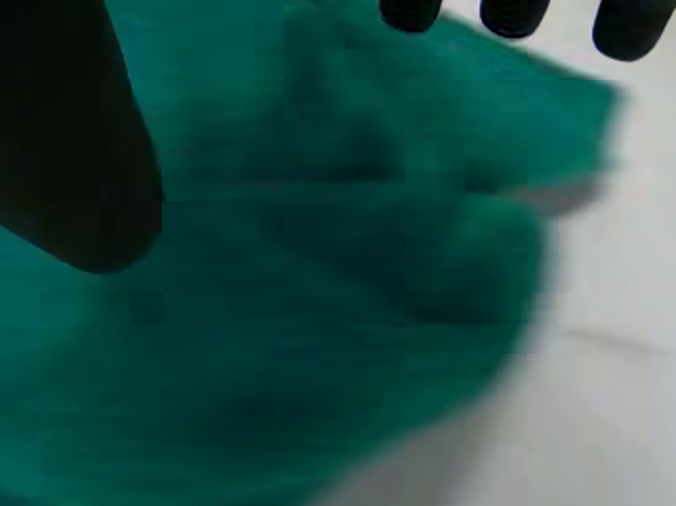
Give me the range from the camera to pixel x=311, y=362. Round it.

Depth: 0.23 m.

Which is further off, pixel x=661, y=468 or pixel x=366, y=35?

Farther: pixel x=366, y=35

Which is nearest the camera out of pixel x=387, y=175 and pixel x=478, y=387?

Going with pixel x=478, y=387.

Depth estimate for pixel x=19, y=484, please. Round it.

0.17 m from the camera.

